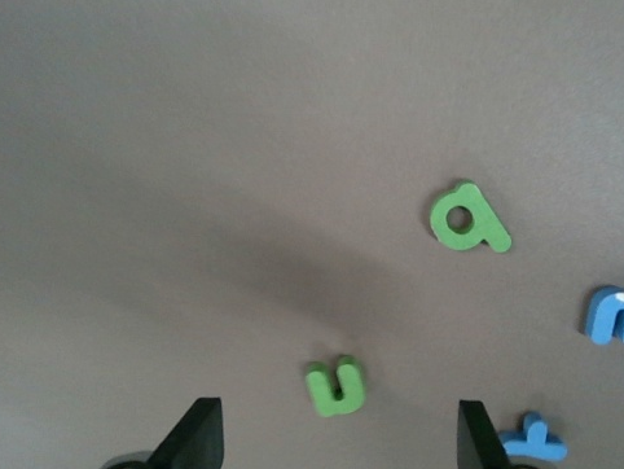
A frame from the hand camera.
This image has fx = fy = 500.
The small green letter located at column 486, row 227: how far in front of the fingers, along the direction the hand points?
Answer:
About 4.2 cm.
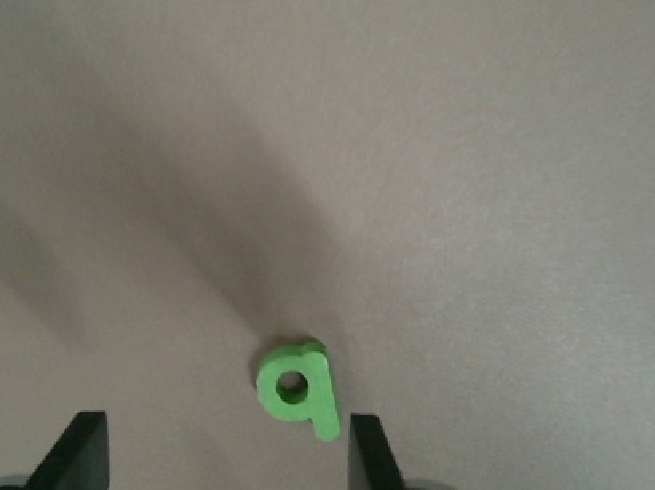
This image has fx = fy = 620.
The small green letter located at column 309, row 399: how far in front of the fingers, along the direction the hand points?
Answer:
About 3.7 cm.
